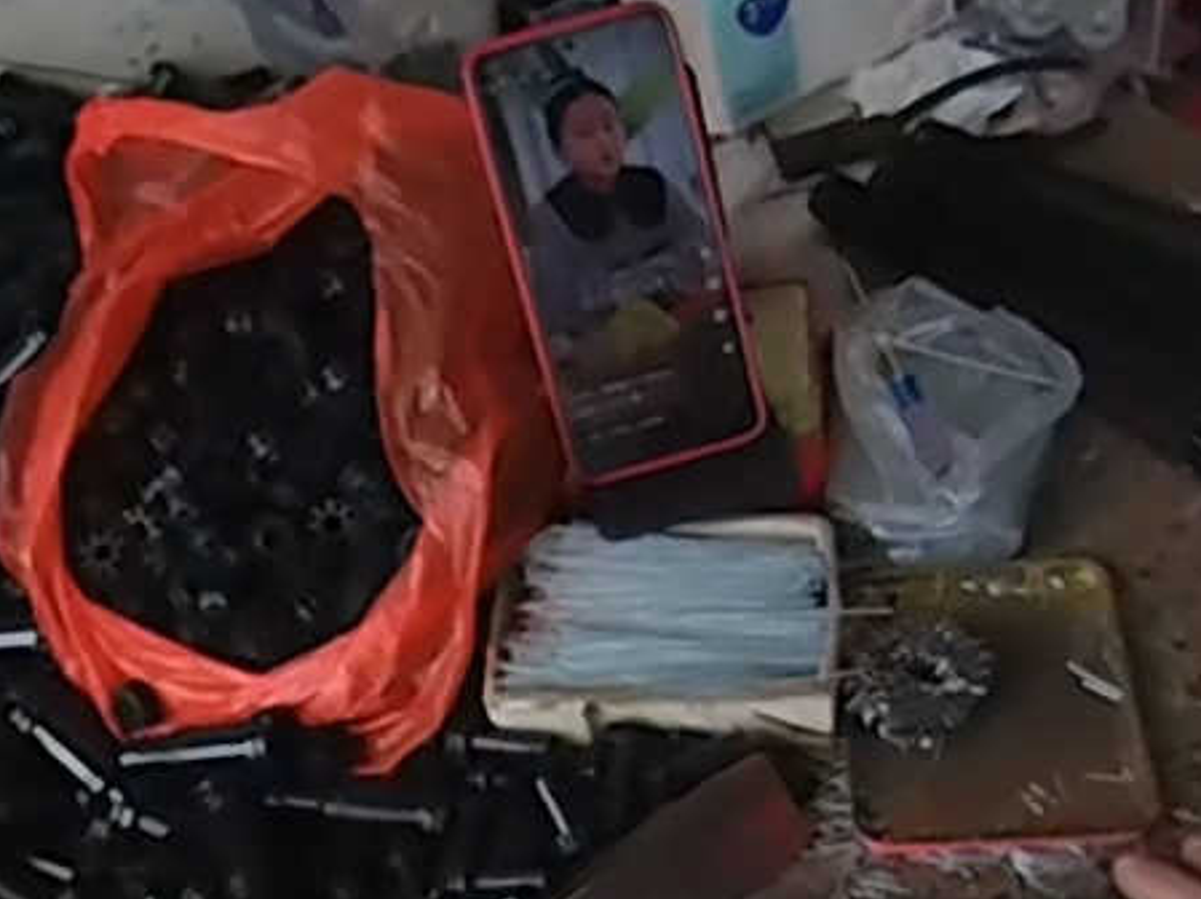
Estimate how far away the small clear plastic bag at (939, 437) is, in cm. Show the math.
Opposite edges: (921, 277), (921, 564)
True size ≈ 11.3 cm
Size in the image = 564 - 277 = 287 px
Focal length ≈ 1560 px
Depth = focal length * true size / size in the image = 1560 * 11.3 / 287 = 61.4 cm
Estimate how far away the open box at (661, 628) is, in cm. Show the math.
Opposite edges: (489, 630), (840, 626)
True size ≈ 12.9 cm
Size in the image = sqrt((840 - 489)^2 + (630 - 626)^2) = 351 px
Depth = focal length * true size / size in the image = 1560 * 12.9 / 351 = 57.3 cm
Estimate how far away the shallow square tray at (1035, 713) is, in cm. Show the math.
Opposite edges: (842, 723), (1144, 725)
True size ≈ 10.8 cm
Size in the image = sqrt((1144 - 842)^2 + (725 - 723)^2) = 302 px
Depth = focal length * true size / size in the image = 1560 * 10.8 / 302 = 55.8 cm
